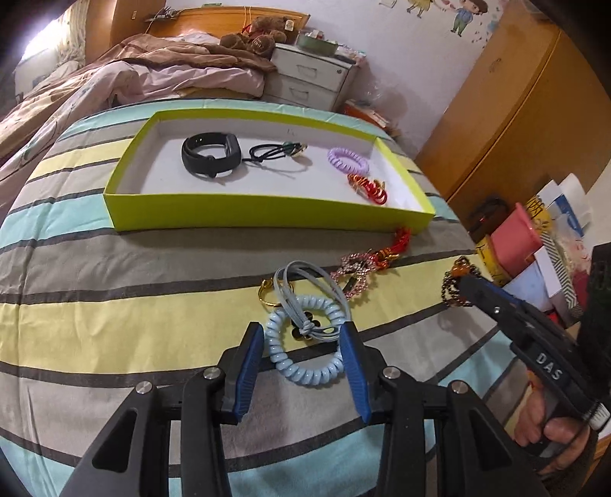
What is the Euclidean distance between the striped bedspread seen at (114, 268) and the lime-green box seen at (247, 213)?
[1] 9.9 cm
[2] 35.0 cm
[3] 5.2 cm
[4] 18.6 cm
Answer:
[1]
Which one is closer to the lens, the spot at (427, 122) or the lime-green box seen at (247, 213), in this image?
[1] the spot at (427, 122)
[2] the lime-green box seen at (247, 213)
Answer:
[2]
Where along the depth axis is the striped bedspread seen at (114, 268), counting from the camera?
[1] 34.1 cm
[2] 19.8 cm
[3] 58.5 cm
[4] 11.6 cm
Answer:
[4]
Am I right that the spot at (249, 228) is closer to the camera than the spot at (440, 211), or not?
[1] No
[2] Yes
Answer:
[2]
